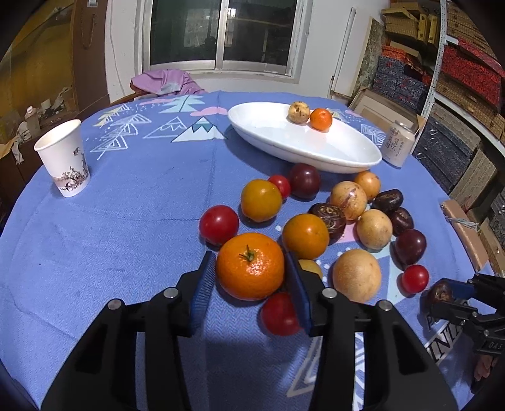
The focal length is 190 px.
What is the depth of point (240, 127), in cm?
22.1
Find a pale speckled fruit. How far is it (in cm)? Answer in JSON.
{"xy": [298, 112], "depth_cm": 34.0}
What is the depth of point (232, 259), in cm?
10.9
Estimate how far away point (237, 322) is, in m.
0.12
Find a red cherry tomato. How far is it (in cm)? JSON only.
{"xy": [279, 314], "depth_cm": 10.0}
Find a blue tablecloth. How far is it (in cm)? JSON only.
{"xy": [133, 202], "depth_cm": 18.2}
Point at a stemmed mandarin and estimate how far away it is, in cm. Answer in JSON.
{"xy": [250, 266], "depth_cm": 10.6}
